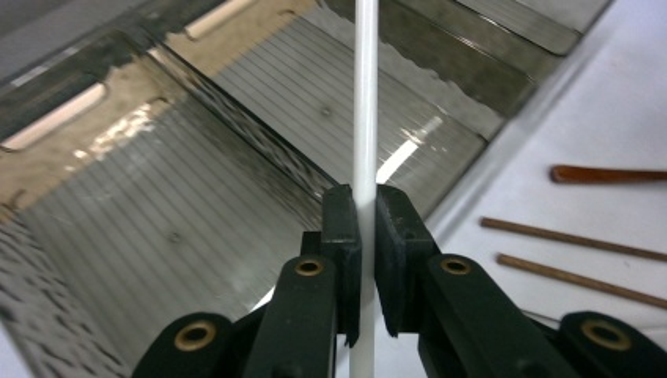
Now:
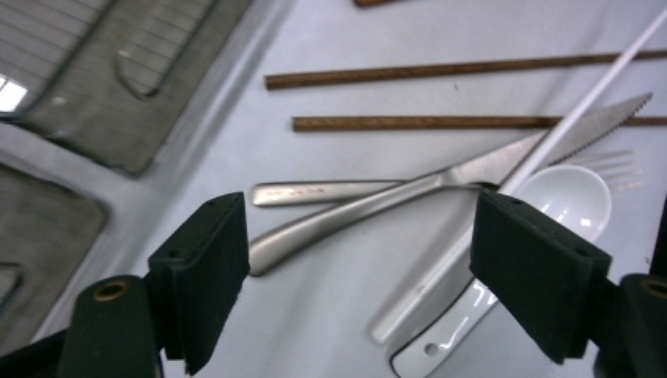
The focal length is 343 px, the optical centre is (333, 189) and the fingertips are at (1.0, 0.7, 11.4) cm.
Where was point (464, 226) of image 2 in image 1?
out of view
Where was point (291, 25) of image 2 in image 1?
[501, 183]
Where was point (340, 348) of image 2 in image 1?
out of view
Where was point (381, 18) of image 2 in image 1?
[569, 194]
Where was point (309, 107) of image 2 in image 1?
[509, 248]
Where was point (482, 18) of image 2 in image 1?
[652, 214]
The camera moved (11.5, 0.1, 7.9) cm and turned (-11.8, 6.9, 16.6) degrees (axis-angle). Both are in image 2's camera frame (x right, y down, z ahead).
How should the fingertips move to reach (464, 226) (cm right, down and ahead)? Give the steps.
Same point in image 1: out of view, so can't triangulate
Depth by eye ≈ 18.0 cm
Right of the camera = (x - centre x) · depth / focal length = (464 - 333) · 18.0 / 343 = 6.9 cm
Down from the camera = (y - centre y) · depth / focal length = (226 - 189) · 18.0 / 343 = 1.9 cm
Offset = (right, down, depth) - fingertips = (6.9, 1.9, 18.0) - (1.0, 0.7, 11.4) = (5.9, 1.2, 6.6) cm
Would closing now pinch that exact spot? no
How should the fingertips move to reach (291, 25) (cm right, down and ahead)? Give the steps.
Same point in image 1: (501, 183)
Lens distortion: small
Corrected for the turn = (501, 183) rotated by (11.8, -6.9, -16.6) degrees = (440, 72)
Disparity in x = 440 - 291 = 149 px
Pixels from centre = 440 - 333 = 107 px
Depth = (focal length · move right - pixels from centre · move ahead) / disparity = (343 · 11.5 - 107 · 7.9) / 149 = (3944.5 - 845.3) / 149 = 3099.2 / 149 = 20.8 cm
Right of the camera = (x - centre x) · depth / focal length = (291 - 333) · 20.8 / 343 = -2.5 cm
Down from the camera = (y - centre y) · depth / focal length = (25 - 189) · 20.8 / 343 = -9.9 cm
Offset = (right, down, depth) - fingertips = (-2.5, -9.9, 20.8) - (1.0, 0.7, 11.4) = (-3.5, -10.6, 9.4) cm
Would closing now pinch that exact spot? no
